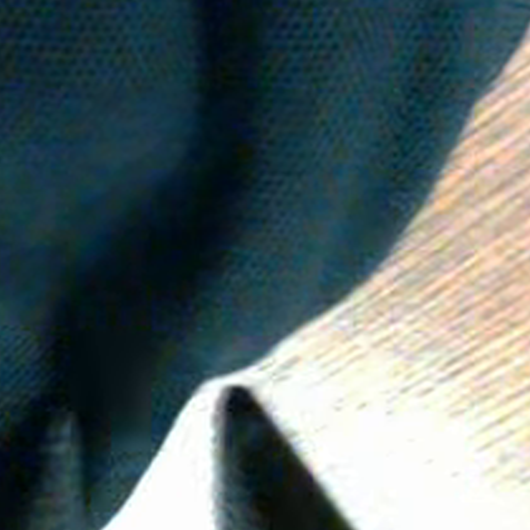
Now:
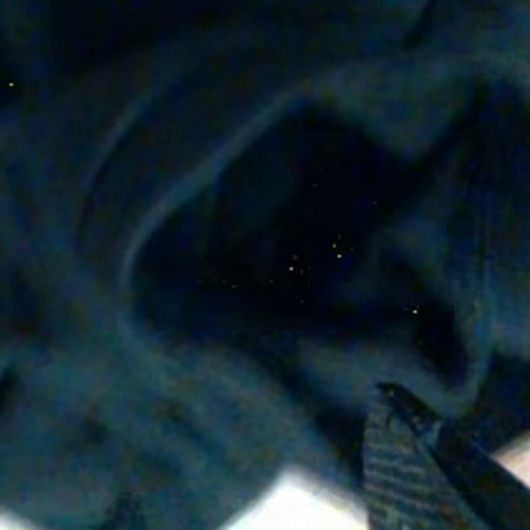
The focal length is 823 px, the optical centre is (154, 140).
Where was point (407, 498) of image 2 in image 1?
on the gripper
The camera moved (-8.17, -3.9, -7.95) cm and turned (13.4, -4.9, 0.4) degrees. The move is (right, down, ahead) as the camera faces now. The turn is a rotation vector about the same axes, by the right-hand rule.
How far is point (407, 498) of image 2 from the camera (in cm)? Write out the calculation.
In image 1: it moves with the camera, so can't triangulate
Depth by eye ≈ 7.9 cm
